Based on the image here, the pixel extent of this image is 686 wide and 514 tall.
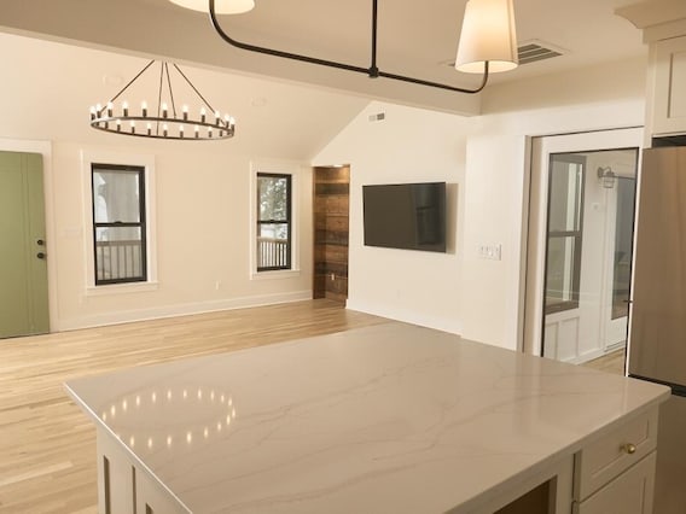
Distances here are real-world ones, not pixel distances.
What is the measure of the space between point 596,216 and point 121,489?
3.93 metres

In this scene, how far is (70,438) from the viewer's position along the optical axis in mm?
3535

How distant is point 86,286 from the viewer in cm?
675

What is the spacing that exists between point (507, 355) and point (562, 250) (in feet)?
9.38

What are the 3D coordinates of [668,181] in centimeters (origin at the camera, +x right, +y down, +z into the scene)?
(155, -36, 246)

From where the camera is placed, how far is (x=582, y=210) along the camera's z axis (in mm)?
4275

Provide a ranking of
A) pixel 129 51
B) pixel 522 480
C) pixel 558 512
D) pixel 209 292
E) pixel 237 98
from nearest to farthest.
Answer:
pixel 522 480
pixel 558 512
pixel 129 51
pixel 237 98
pixel 209 292

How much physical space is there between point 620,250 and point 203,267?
18.5 ft

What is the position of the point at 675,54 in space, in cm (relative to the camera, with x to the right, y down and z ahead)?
(166, -101, 259)

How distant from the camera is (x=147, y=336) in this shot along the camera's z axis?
6.39 meters

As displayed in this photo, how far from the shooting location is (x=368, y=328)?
2476 mm

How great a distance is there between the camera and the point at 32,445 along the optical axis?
11.2 ft

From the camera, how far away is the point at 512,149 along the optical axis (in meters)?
4.84

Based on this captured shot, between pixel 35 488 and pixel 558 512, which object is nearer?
pixel 558 512

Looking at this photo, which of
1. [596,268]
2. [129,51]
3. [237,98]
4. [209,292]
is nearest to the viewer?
[129,51]

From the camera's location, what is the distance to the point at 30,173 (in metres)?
6.24

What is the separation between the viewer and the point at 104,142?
6732 millimetres

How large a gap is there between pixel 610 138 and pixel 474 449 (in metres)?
3.80

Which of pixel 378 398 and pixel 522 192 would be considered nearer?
pixel 378 398

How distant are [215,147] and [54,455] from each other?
516 centimetres

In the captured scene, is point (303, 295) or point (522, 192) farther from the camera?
point (303, 295)

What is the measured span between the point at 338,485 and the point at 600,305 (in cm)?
378

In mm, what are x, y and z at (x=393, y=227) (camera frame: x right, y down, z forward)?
(690, -407, 7166)
